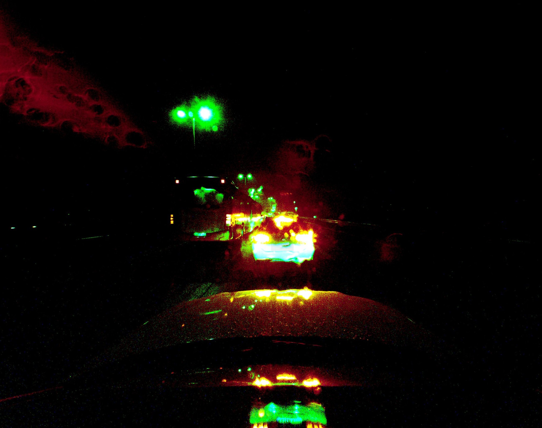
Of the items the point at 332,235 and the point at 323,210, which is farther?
the point at 323,210

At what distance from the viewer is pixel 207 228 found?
8.26 meters

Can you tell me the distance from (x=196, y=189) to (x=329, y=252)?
5.88 m

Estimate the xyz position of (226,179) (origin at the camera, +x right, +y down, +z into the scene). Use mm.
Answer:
(-1977, -1335, 8310)

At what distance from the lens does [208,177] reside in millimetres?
8336

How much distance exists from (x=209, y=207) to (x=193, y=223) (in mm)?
948

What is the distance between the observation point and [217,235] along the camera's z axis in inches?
325

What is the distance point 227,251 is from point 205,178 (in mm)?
3070

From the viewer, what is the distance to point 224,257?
745cm

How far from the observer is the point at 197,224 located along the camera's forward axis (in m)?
8.24

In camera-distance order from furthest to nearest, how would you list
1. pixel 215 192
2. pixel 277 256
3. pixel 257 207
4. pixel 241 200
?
pixel 257 207, pixel 241 200, pixel 215 192, pixel 277 256

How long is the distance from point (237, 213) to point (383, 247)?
660 centimetres

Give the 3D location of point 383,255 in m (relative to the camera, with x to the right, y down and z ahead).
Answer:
(3.90, 1.50, 7.25)

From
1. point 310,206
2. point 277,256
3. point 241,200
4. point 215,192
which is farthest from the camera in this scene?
point 310,206

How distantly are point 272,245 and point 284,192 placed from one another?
4.57 ft

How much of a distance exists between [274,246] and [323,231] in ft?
39.4

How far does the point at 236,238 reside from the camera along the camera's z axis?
9.64 metres

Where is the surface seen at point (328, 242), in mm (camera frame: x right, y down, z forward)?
(2776, 1511, 10477)

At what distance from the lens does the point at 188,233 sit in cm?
826

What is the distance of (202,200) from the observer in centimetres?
827

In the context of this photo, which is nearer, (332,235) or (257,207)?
(332,235)

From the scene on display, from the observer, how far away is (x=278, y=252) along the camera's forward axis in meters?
5.16

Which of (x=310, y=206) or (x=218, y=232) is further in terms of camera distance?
(x=310, y=206)
